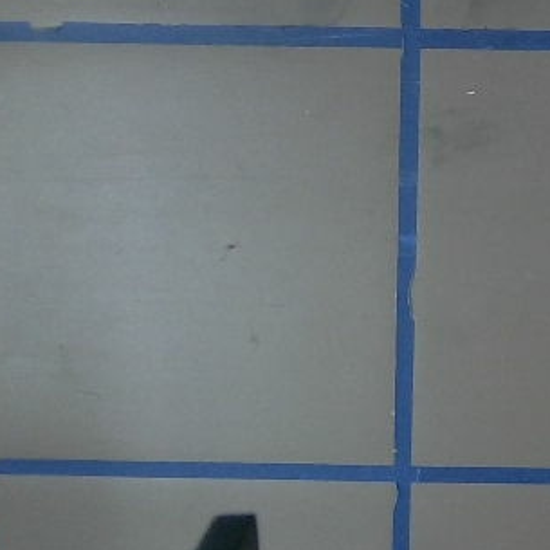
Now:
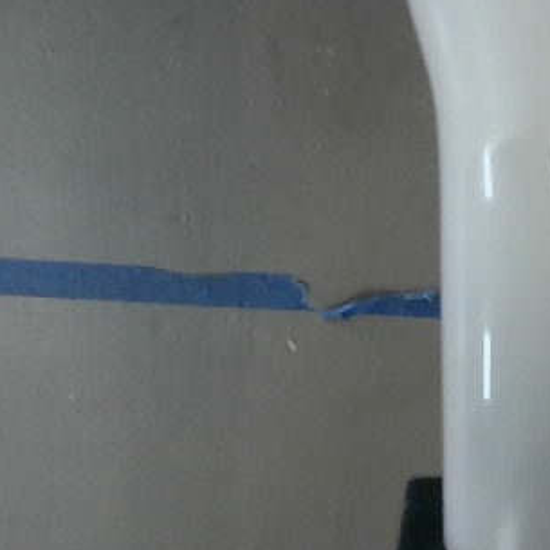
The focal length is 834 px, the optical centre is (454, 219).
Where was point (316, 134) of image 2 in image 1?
out of view
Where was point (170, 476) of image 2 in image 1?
out of view
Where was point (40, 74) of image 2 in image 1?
out of view
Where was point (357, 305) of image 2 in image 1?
out of view
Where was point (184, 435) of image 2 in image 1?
out of view
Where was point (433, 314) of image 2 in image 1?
out of view
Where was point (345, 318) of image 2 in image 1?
out of view
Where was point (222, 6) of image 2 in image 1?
out of view
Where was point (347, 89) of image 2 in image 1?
out of view
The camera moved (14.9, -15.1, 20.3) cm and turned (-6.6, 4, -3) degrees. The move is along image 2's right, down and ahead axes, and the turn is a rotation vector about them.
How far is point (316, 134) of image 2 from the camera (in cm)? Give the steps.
Same point in image 1: out of view, so can't triangulate
Depth by eye ≈ 20.1 cm
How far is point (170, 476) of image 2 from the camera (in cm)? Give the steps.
Same point in image 1: out of view, so can't triangulate
Depth by eye ≈ 23.1 cm
